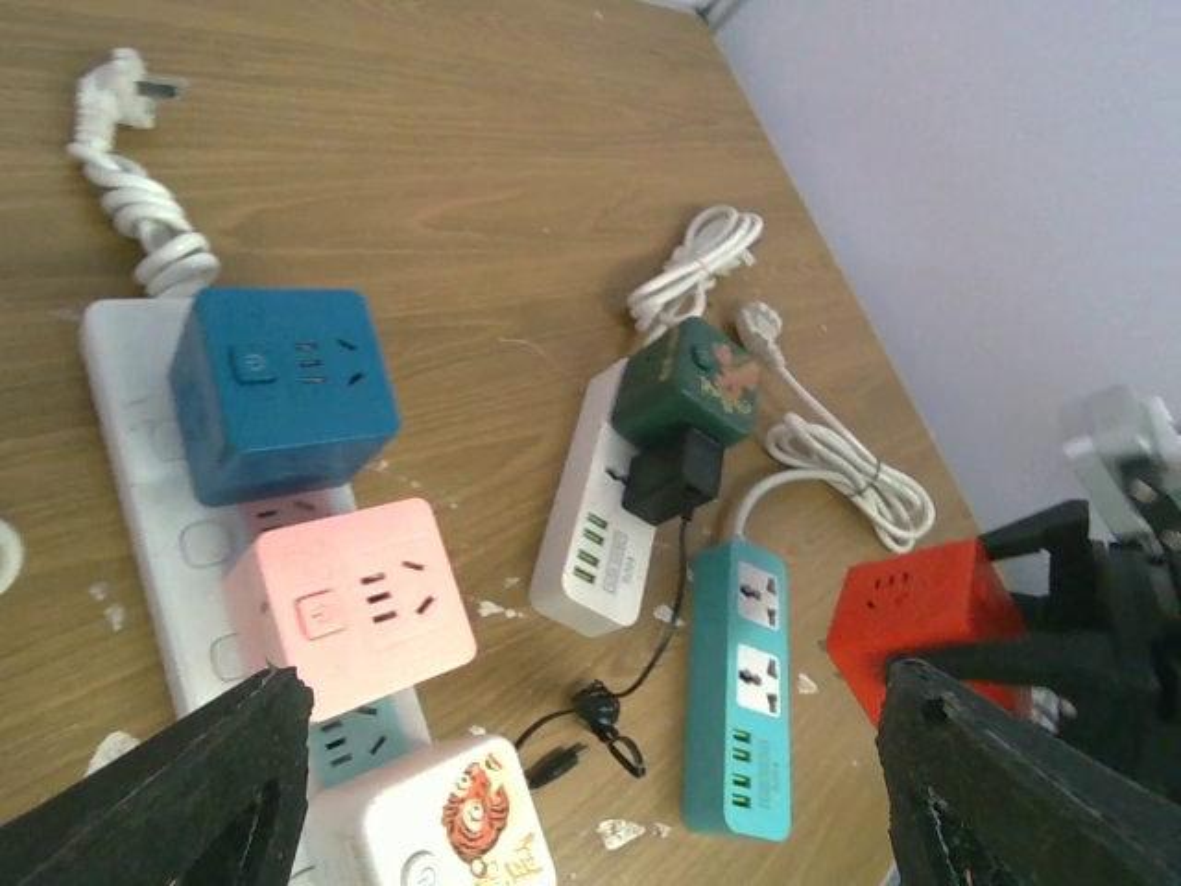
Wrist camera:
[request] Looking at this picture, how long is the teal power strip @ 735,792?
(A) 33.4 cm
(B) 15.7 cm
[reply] B
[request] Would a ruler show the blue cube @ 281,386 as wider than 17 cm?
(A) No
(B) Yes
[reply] A
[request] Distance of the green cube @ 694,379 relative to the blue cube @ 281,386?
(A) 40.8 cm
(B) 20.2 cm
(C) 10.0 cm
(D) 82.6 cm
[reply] B
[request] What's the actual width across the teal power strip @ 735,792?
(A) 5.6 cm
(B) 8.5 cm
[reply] A
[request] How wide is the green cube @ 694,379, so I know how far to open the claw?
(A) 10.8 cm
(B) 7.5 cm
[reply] B
